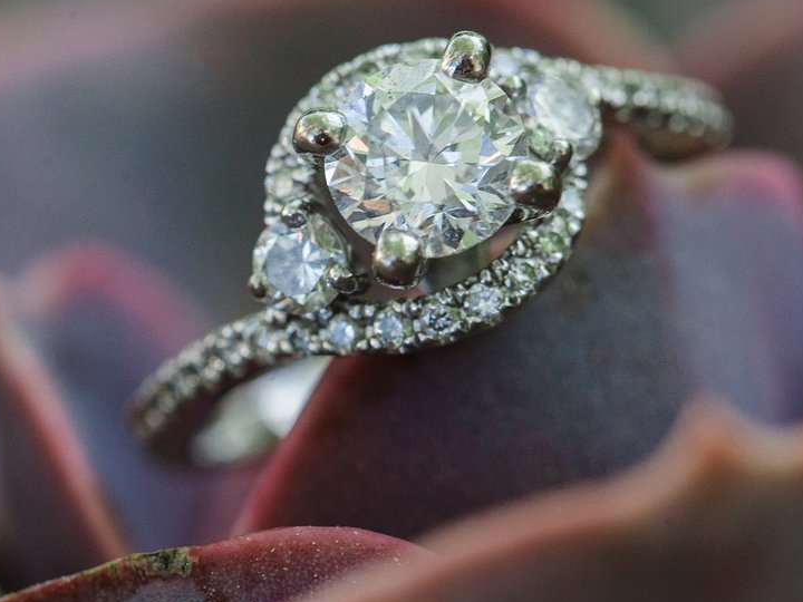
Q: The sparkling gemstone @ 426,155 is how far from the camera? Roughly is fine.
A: 7 cm
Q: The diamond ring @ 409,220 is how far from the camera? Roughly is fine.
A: 7 cm
